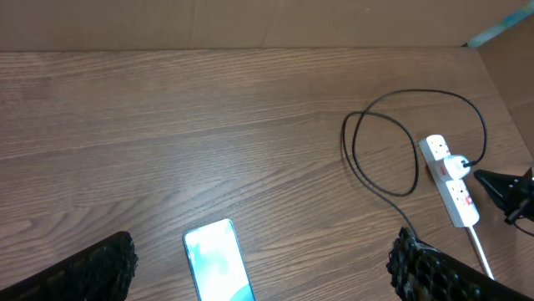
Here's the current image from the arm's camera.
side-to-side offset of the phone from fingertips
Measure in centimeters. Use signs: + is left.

+8.6

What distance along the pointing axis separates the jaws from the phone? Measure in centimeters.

23.6

